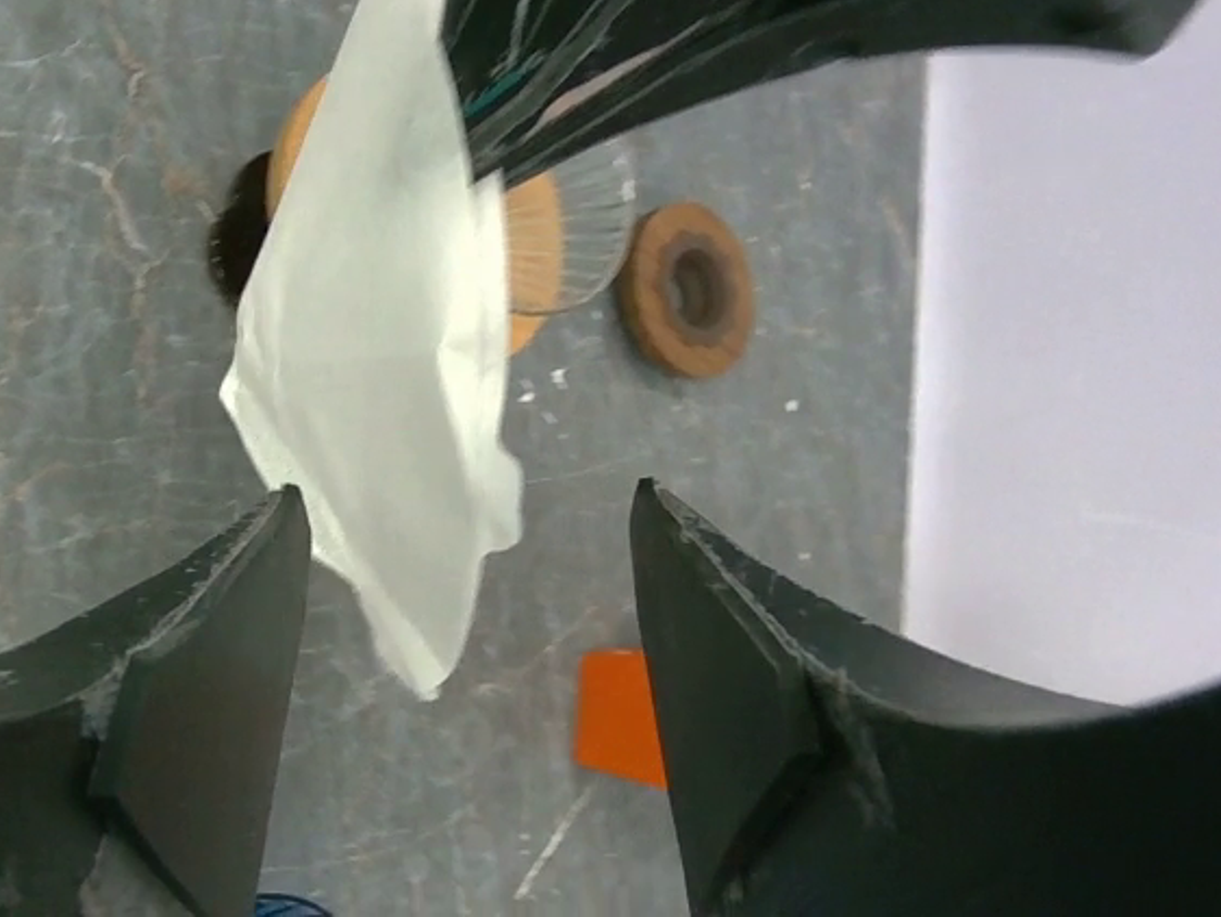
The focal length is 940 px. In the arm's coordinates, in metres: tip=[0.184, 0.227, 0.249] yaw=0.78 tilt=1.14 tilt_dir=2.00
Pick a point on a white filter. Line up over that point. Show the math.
White filter: pixel (363, 390)
Where the gripper would land: (352, 507)
Gap right in the picture ~ -0.001 m
Gap up in the picture ~ 0.022 m
Picture right, in the arm's axes = (cos(yaw), sin(yaw)) = (cos(0.78), sin(0.78)) = (0.711, 0.703)
Picture up, in the arm's axes = (-sin(yaw), cos(yaw)) = (-0.703, 0.711)
Move = gap right * picture right + gap up * picture up = -0.001 * (0.711, 0.703) + 0.022 * (-0.703, 0.711) = (-0.016, 0.015) m
Goal = tip + move = (0.184, 0.227) + (-0.016, 0.015) = (0.168, 0.242) m
Distance to move = sqrt((-0.016)**2 + 0.015**2) = 0.022 m
Lined up before the move (within 0.02 m)? 0.022 >= 0.02, so no
